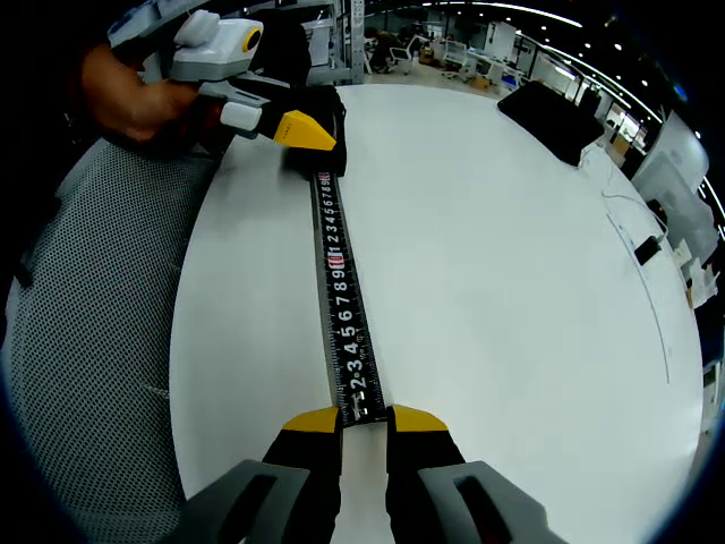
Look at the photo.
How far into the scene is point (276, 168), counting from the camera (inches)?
8.3

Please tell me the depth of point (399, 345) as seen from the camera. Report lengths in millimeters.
137

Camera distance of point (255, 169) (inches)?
8.4

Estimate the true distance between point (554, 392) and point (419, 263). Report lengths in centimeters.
13.9

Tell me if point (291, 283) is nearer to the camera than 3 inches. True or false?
false

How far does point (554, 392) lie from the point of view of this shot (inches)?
4.6

